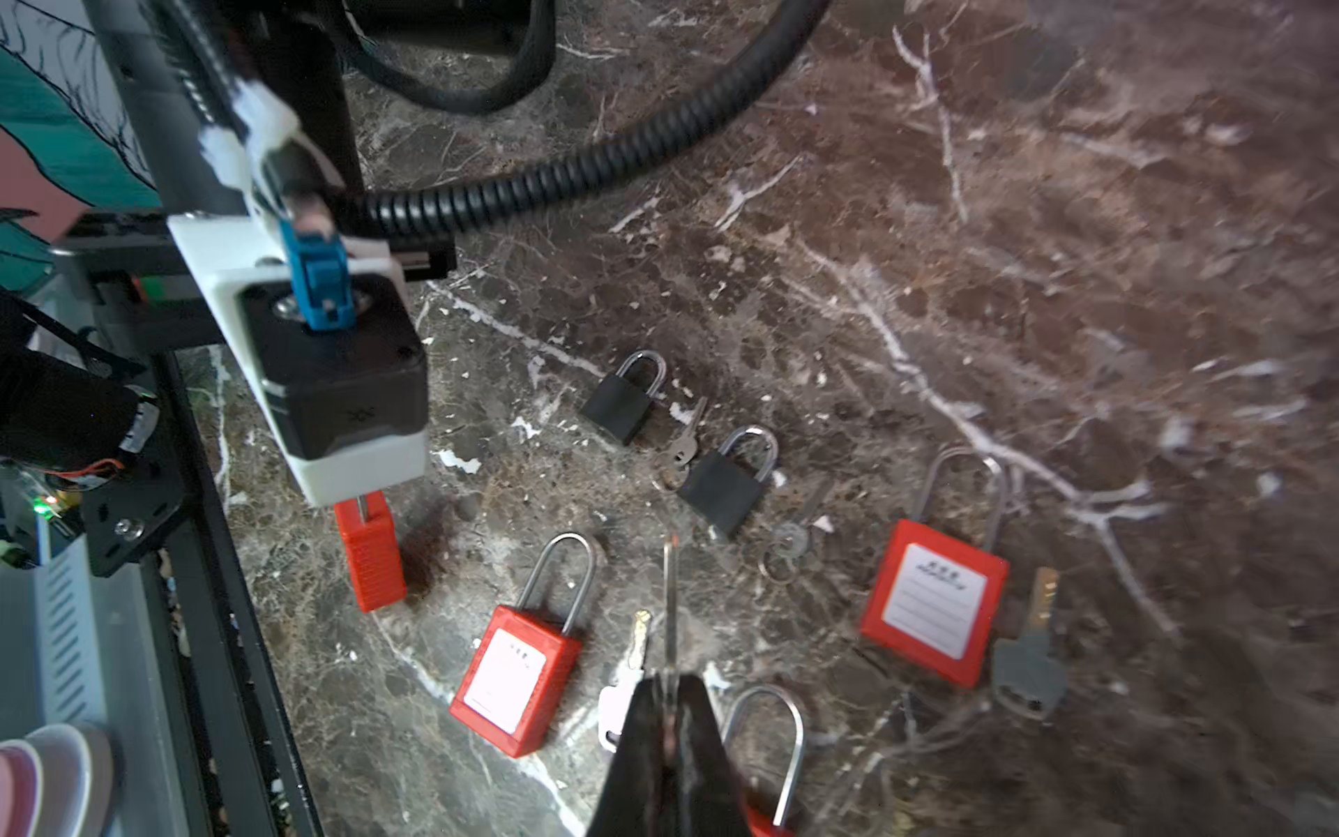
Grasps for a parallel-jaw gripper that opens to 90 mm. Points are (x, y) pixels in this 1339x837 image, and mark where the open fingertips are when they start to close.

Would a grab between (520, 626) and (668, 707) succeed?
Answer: No

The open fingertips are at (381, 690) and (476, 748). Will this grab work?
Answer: No

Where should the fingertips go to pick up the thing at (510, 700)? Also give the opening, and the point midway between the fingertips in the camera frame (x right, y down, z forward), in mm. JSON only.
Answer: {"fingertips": [[476, 645], [580, 709]], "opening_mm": 60, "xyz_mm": [-63, 104, 215]}

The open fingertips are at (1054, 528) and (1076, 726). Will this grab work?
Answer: No

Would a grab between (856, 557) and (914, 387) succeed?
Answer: No

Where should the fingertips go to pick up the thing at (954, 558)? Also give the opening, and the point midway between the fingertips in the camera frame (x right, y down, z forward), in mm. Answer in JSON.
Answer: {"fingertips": [[847, 564], [1009, 643]], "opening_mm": 61, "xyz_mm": [104, 64, 189]}

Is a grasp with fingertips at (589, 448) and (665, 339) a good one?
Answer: Yes

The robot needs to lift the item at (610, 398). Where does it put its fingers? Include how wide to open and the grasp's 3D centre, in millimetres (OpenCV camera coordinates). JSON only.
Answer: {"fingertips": [[599, 372], [672, 421]], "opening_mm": 54, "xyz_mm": [-16, -17, 260]}

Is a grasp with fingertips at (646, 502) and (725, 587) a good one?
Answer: No

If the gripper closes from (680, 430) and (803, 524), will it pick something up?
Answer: Yes

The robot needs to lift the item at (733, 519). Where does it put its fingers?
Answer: [[695, 442], [782, 513]]

